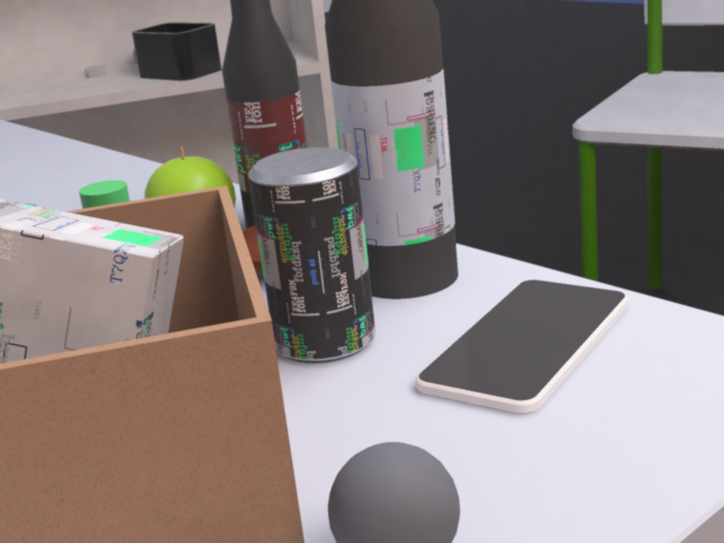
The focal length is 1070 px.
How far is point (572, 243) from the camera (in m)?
2.560
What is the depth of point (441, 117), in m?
0.714
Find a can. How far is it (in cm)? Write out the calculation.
Pixel: (314, 253)
Endpoints: (300, 148), (324, 362)
Size in the image = sqrt((324 - 300)^2 + (362 - 148)^2) = 215 px
True size ≈ 13.3 cm
Distance from the camera = focal length * true size / size in the image = 1070 * 13.3 / 215 = 66.2 cm
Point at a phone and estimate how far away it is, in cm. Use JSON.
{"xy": [523, 346], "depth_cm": 63.9}
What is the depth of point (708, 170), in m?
2.958
